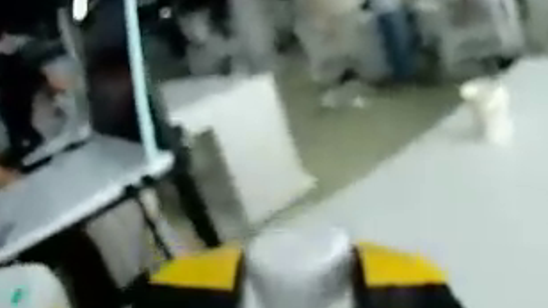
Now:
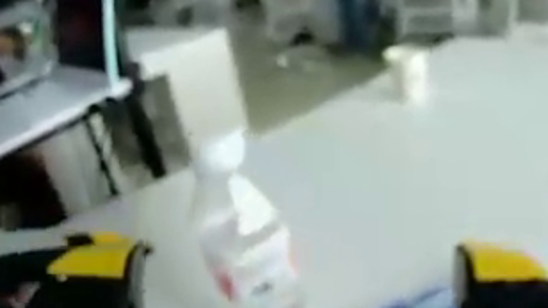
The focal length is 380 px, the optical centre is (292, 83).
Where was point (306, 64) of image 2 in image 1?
[355, 103]
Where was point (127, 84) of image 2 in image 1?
[167, 159]
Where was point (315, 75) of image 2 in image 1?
[366, 113]
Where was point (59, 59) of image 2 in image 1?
[94, 126]
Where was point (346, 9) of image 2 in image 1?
[388, 42]
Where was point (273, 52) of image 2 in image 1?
[318, 93]
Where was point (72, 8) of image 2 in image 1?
[104, 68]
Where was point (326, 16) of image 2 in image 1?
[369, 52]
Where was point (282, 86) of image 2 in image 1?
[333, 128]
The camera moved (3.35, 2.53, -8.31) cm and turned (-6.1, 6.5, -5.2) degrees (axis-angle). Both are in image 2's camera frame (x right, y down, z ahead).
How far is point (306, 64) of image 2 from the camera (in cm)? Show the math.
In image 1: (355, 103)
Lens distortion: small
With the camera's turn undone = (355, 103) rotated by (6.1, -6.5, 5.2) degrees = (311, 66)
Disparity in x = 311 − 306 = 5 px, too small to triangulate
Depth by eye ≈ 375.2 cm
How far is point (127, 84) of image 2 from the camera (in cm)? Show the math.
In image 1: (167, 159)
Lens distortion: too large to triangulate
Depth by eye ≈ 50.4 cm
